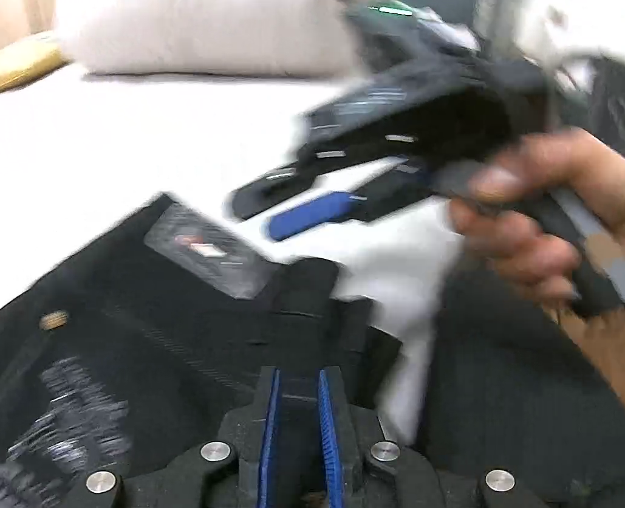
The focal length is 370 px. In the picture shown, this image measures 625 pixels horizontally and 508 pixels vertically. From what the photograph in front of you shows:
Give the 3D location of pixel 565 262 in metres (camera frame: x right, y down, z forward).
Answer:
(0.128, 0.001, 0.159)

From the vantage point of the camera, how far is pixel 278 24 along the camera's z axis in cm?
51.4

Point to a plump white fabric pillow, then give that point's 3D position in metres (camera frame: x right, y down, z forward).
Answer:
(200,6), at (-0.177, -0.411, 0.503)

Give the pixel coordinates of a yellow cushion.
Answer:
[6,67]

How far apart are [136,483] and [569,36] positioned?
1900 mm

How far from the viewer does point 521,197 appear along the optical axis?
16.3 cm

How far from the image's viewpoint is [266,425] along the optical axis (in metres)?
0.084

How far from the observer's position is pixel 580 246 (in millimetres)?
159

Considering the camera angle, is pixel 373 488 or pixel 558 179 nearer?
pixel 373 488

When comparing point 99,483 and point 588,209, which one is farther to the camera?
point 588,209

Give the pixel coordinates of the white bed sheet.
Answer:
[24,183]

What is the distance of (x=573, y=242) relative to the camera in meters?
0.160

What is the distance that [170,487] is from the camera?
5.9 cm

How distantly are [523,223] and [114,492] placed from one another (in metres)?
0.191

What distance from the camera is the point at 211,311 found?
0.217m

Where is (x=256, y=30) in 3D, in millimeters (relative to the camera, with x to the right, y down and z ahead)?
(-86, -364, 526)

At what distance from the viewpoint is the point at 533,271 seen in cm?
16.7

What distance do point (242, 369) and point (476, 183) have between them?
0.155 m

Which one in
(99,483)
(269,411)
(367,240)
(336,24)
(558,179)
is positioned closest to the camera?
(99,483)
